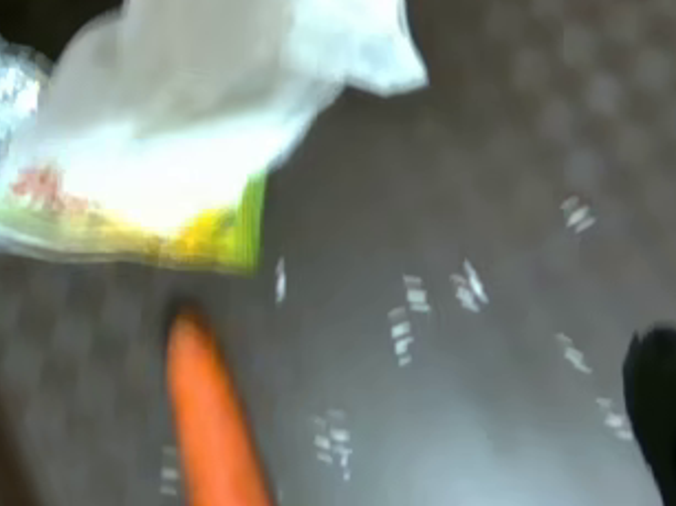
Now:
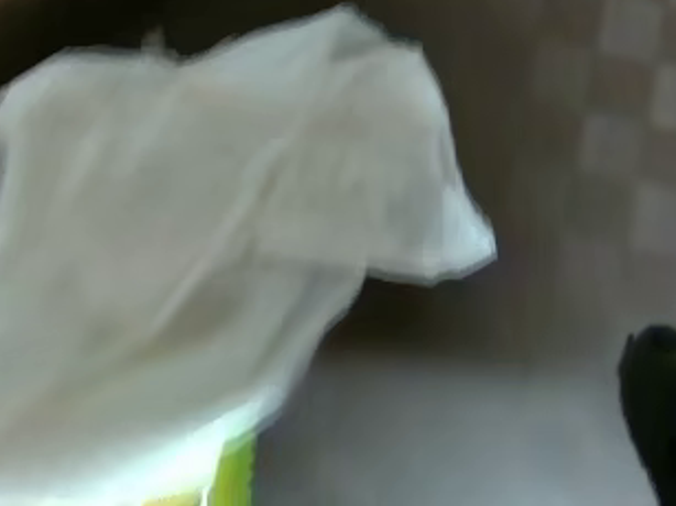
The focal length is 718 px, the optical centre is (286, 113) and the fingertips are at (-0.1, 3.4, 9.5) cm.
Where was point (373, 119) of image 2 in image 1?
out of view
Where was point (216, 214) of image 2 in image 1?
[257, 32]
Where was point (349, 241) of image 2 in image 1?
[337, 65]
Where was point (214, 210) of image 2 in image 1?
[256, 29]
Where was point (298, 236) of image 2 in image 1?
[306, 59]
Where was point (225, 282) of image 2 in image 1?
[260, 74]
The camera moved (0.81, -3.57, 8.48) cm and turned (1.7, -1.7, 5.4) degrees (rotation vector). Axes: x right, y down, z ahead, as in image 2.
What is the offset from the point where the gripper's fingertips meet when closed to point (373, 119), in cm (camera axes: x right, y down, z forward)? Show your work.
In image 1: out of view, so can't triangulate
Depth by eye ≈ 13.9 cm
Right of the camera = (x - centre x) × depth / focal length = (373 - 286) × 13.9 / 718 = 1.7 cm
Down from the camera = (y - centre y) × depth / focal length = (119 - 113) × 13.9 / 718 = 0.1 cm
Offset = (right, down, depth) - fingertips = (1.7, 0.1, 13.9) - (-0.1, 3.4, 9.5) = (1.8, -3.3, 4.4) cm
Between the fingers? no
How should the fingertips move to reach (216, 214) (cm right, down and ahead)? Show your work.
In image 1: (257, 32)
Lens distortion: small
Corrected for the turn = (257, 32) rotated by (-1.7, 1.7, -5.4) degrees = (272, 56)
Shift in y = 56 - 214 = -158 px
Pixels from centre = 56 - 113 = -57 px
Depth = (focal length × move down - pixels from centre × move ahead) / shift = (718 × (-3.57) - (-57) × 8.48) / (-158) = (-2563.26 - (-483.36)) / (-158) = -2079.9 / (-158) = 13.2 cm
Right of the camera = (x - centre x) × depth / focal length = (216 - 286) × 13.2 / 718 = -1.3 cm
Down from the camera = (y - centre y) × depth / focal length = (214 - 113) × 13.2 / 718 = 1.9 cm
Offset = (right, down, depth) - fingertips = (-1.3, 1.9, 13.2) - (-0.1, 3.4, 9.5) = (-1.2, -1.5, 3.7) cm
Between the fingers? no
